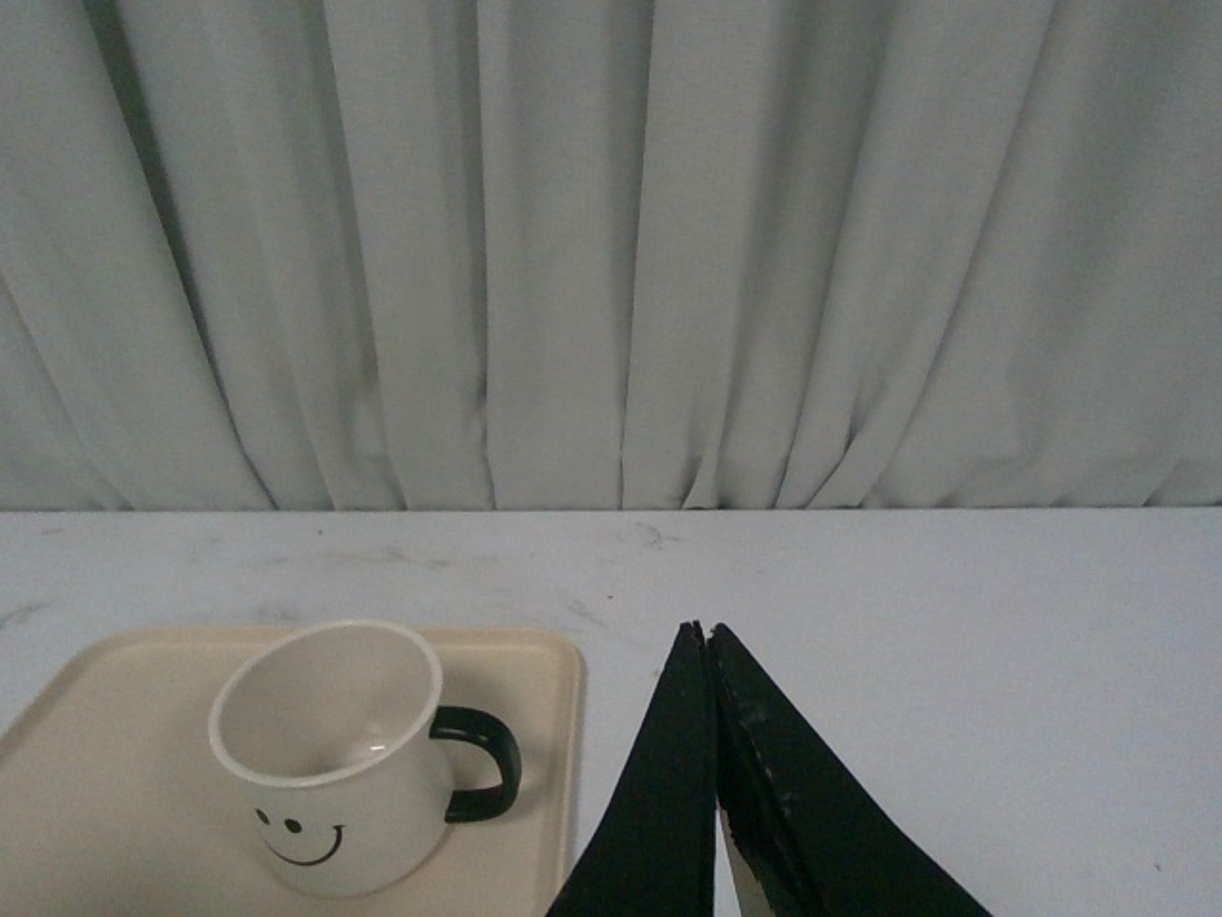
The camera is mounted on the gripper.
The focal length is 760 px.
Question: Between the black smiley and the image centre, which has the smaller pixel x-coordinate, the centre or the object?
Answer: the object

Question: To slide the mug toward the centre of the photo, which side of it should you push on, left or right?
Answer: left

